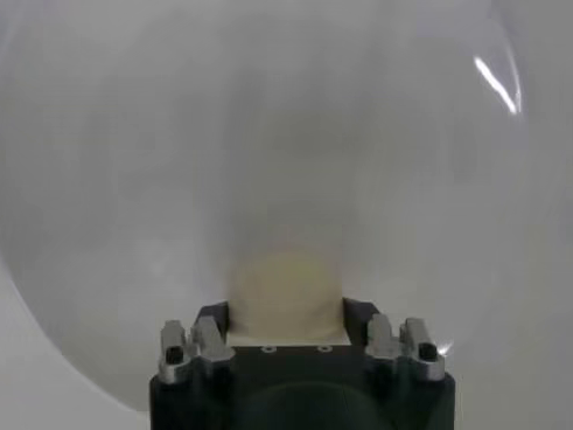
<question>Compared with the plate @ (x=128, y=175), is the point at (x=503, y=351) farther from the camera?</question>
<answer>Yes</answer>
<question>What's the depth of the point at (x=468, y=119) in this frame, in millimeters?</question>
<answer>250 mm</answer>
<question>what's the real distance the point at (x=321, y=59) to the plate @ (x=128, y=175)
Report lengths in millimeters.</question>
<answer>131 mm</answer>
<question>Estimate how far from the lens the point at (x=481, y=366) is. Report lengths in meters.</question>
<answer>0.303 m</answer>
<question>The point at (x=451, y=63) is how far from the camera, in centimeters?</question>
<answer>24.1 cm</answer>
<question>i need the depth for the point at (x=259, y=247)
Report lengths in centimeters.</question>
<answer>23.7 cm</answer>
